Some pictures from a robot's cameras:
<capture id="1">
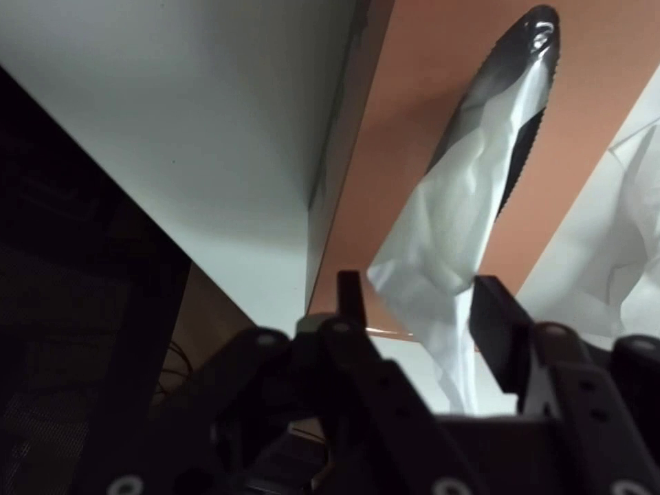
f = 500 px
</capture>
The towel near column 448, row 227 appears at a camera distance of 7.3 inches.
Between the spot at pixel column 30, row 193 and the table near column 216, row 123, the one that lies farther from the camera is the spot at pixel column 30, row 193.
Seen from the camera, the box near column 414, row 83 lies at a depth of 8.3 inches.
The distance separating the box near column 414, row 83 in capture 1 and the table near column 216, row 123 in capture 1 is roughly 7.1 inches.
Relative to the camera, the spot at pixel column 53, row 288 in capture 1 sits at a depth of 18.6 inches.
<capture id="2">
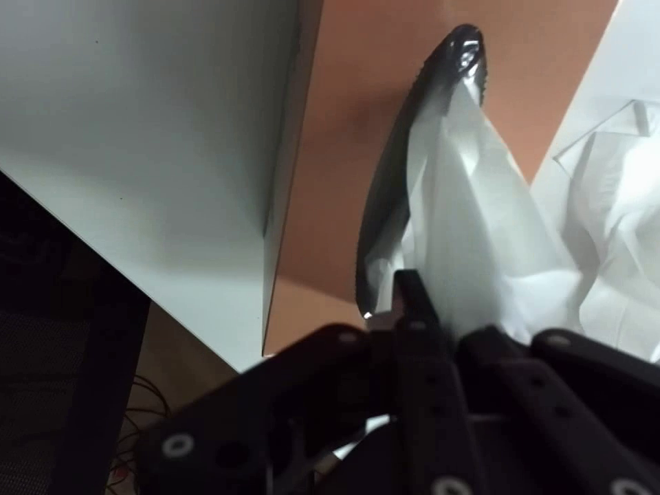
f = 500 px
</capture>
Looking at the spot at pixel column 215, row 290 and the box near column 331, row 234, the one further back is the spot at pixel column 215, row 290.
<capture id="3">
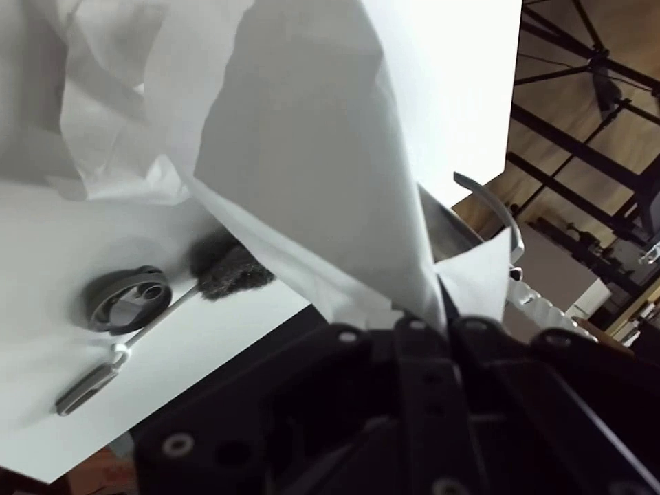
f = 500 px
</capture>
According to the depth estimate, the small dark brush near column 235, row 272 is 21.5 inches from the camera.
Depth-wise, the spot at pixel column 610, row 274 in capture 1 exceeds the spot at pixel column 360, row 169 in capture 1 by 8.0 inches.
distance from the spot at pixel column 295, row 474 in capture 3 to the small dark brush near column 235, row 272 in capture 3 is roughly 17.8 inches
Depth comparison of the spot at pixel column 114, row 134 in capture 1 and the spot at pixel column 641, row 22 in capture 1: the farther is the spot at pixel column 114, row 134 in capture 1.
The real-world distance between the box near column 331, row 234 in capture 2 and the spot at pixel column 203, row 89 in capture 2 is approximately 5.6 inches.
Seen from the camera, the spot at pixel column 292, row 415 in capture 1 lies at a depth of 4.7 inches.
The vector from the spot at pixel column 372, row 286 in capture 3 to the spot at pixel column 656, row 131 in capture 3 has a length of 142.1 inches.
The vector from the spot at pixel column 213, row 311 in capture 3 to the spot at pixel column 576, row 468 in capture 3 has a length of 23.4 inches.
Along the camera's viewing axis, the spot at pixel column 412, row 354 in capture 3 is 4.5 inches out.
